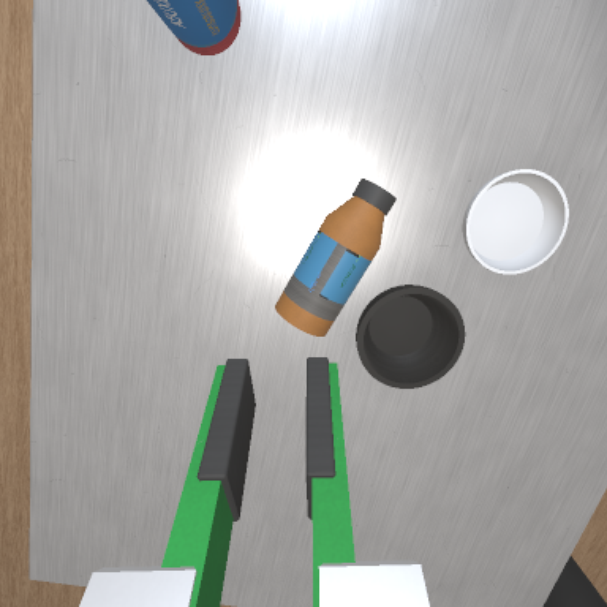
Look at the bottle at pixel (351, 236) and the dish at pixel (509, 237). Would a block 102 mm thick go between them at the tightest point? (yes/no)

No

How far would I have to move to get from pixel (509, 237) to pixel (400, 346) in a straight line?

Approx. 127 mm

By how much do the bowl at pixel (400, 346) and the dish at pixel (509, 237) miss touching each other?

Approx. 39 mm

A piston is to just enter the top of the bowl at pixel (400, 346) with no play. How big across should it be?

Approx. 75 mm

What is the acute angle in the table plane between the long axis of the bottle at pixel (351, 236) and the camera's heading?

Approx. 28 deg

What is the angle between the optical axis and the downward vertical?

Approx. 16 deg

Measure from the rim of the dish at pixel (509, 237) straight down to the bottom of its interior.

Approx. 17 mm

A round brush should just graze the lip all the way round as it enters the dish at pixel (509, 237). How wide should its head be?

Approx. 73 mm

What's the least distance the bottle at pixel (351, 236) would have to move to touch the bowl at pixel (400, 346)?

Approx. 15 mm

